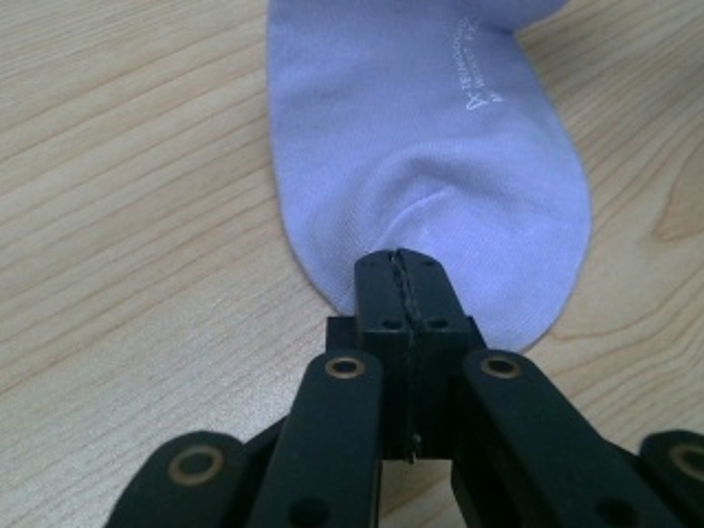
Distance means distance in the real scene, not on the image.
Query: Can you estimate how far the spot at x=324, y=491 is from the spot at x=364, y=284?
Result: Somewhere around 4.4 centimeters.
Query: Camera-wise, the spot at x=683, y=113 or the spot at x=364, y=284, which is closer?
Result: The spot at x=364, y=284 is in front.
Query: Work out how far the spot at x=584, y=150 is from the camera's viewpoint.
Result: Close to 13.7 centimeters.
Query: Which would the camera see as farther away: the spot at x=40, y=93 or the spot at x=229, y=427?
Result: the spot at x=40, y=93
